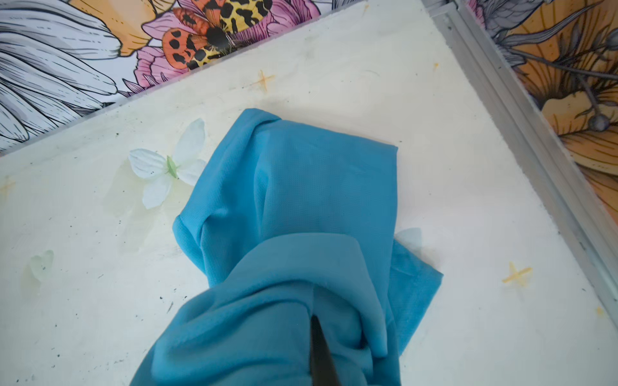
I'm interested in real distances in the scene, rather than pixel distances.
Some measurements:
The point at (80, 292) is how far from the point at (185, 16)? About 31.6 cm, straight-line.
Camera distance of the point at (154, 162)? 26.1 cm from the camera.
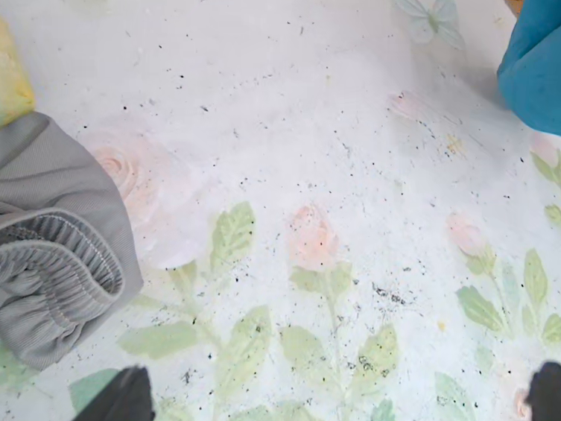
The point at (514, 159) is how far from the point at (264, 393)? About 35.5 cm, straight-line.
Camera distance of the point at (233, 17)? 43.8 cm from the camera.
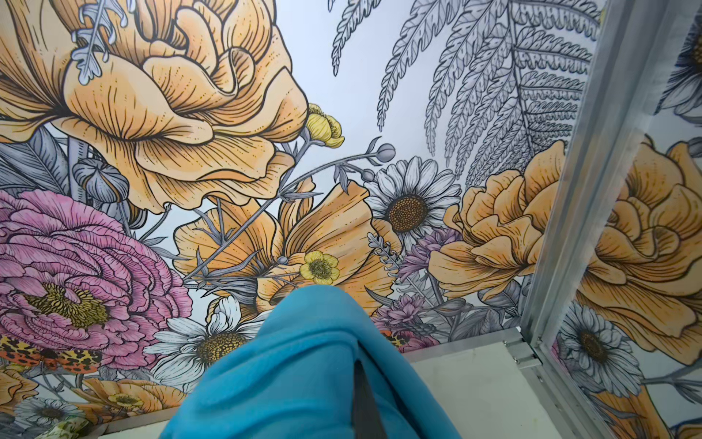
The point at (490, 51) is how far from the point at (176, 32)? About 27.9 cm, straight-line.
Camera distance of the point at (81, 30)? 20.2 cm from the camera.
